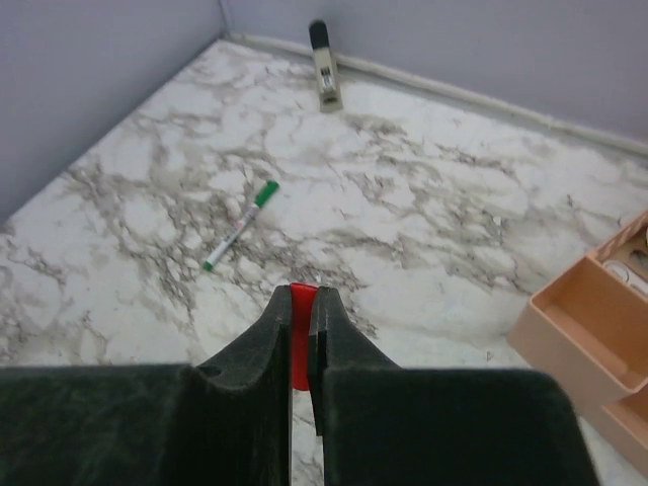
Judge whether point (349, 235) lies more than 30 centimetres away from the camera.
yes
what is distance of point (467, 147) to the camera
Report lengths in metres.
0.496 metres or so.
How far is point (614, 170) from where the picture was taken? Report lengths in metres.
Somewhere near 0.441 metres.
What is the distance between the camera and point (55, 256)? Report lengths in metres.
The depth is 0.522 metres.
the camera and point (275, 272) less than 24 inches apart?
yes
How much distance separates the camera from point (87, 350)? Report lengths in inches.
That's 17.3 inches.
